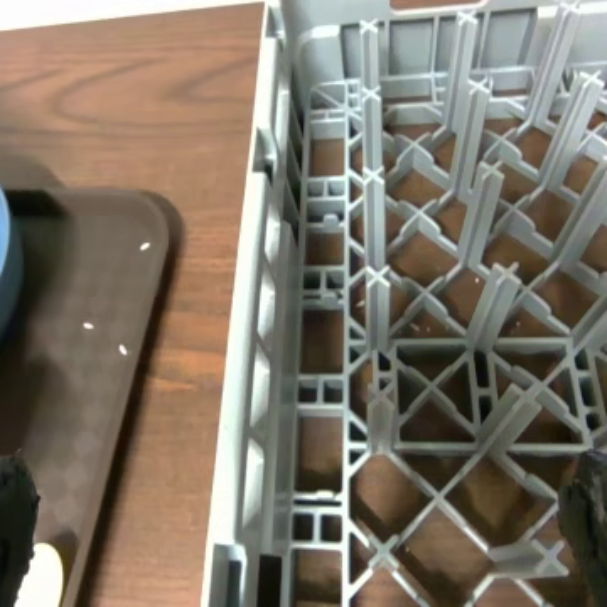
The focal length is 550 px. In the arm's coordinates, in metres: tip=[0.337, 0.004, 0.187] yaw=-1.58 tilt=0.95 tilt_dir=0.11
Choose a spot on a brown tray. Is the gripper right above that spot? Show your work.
Brown tray: pixel (39, 405)
Where the gripper would land: (352, 566)
Error right in the picture ≈ -0.182 m
Error up in the picture ≈ 0.087 m
Picture right, in the arm's axes = (cos(yaw), sin(yaw)) = (cos(-1.58), sin(-1.58)) = (-0.009, -1.000)
Picture up, in the arm's axes = (-sin(yaw), cos(yaw)) = (1.000, -0.009)
Move = error right * picture right + error up * picture up = -0.182 * (-0.009, -1.000) + 0.087 * (1.000, -0.009) = (0.089, 0.181) m
Target = tip + move = (0.337, 0.004) + (0.089, 0.181) = (0.426, 0.185) m
Length of the move = sqrt(0.089^2 + 0.181^2) = 0.202 m
Lined up (within 0.02 m)? 0.202 >= 0.02, so no
